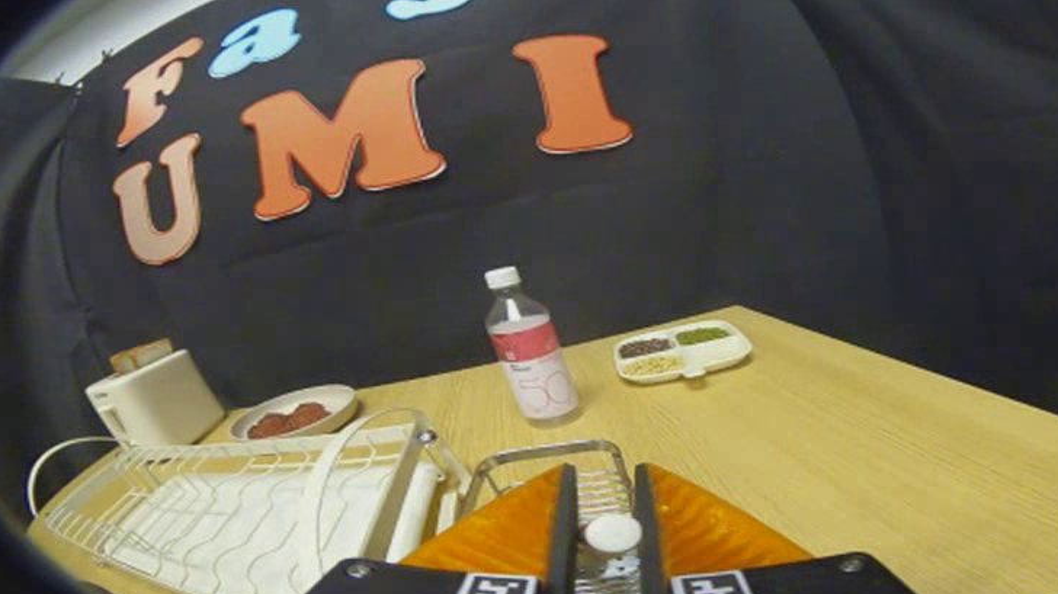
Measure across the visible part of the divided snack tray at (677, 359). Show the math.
Real size ≈ 16.4 cm
Opposite edges: (615, 365), (748, 338)
Apparent size = √((748 - 615)² + (365 - 338)²) = 136 px
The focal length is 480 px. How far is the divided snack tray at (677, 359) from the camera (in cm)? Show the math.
Depth = focal length · real size / apparent size = 480 · 16.4 / 136 = 57.9 cm
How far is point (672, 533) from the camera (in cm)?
9.9
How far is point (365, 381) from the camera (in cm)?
69.6
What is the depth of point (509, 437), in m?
0.45
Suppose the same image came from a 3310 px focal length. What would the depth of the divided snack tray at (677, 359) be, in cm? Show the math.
Depth = focal length · real size / apparent size = 3310 · 16.4 / 136 = 399.1 cm
